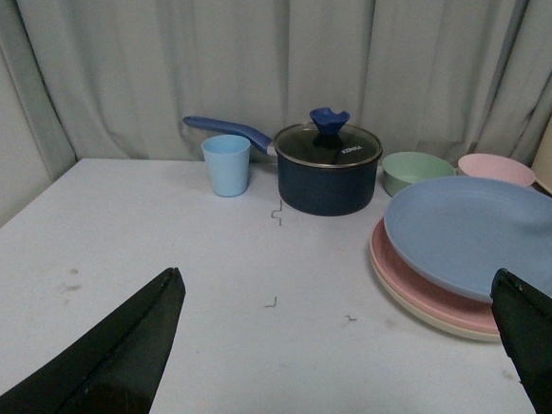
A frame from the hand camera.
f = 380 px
For the pink plate at x=463, y=316, give the up-or-down offset from the gripper's boresight in the wrist image. Give it in cm.
=> Down 22.8 centimetres.
To get my fingers lined up with the pink plate at x=463, y=316, which way and how far do I move sideways? Give it in cm.
=> Right 16.0 centimetres.
Would a 9 centimetres advance of the TCP along its approach vector fall short of the pink plate at x=463, y=316?
=> Yes.
